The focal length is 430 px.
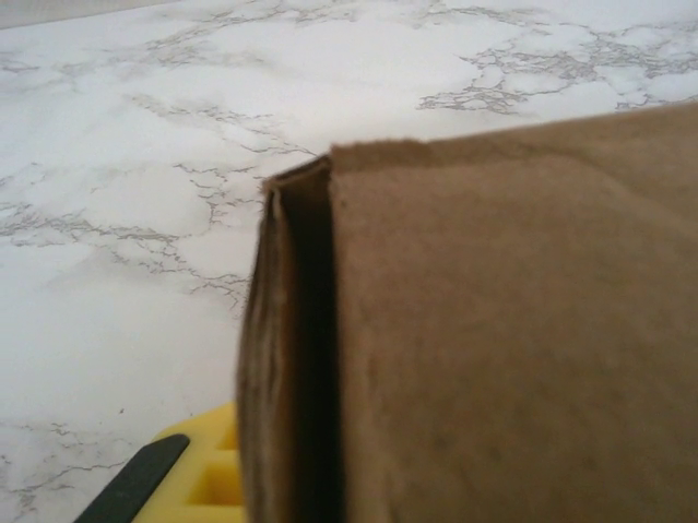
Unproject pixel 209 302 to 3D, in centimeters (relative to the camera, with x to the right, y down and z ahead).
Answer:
(-6.9, 2.0, 21.0)

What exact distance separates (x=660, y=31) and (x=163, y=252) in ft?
1.15

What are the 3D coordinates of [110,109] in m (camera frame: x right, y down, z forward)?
(-0.162, -0.103, 0.287)

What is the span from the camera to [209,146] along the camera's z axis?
262mm

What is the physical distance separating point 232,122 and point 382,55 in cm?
11.5

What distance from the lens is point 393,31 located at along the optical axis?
1.010ft

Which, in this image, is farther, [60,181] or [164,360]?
[60,181]

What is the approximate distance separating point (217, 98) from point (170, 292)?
143mm

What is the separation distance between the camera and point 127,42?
0.33 m

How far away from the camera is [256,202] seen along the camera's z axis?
0.24 m

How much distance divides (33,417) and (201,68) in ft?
0.78

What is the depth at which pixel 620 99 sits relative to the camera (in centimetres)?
25.9

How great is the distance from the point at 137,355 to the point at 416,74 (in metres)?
0.24

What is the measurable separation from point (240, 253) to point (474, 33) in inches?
8.97

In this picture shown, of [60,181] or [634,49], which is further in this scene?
[634,49]

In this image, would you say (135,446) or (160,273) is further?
(160,273)

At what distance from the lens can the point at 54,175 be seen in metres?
0.26

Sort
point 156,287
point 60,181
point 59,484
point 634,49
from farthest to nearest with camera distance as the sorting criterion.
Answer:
1. point 634,49
2. point 60,181
3. point 156,287
4. point 59,484

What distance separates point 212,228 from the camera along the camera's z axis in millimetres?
232

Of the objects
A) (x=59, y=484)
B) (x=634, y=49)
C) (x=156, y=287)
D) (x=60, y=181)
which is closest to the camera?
(x=59, y=484)

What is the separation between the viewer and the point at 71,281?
222 mm

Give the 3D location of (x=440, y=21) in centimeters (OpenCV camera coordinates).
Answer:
(6.7, -17.6, 31.0)

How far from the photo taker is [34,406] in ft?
0.62
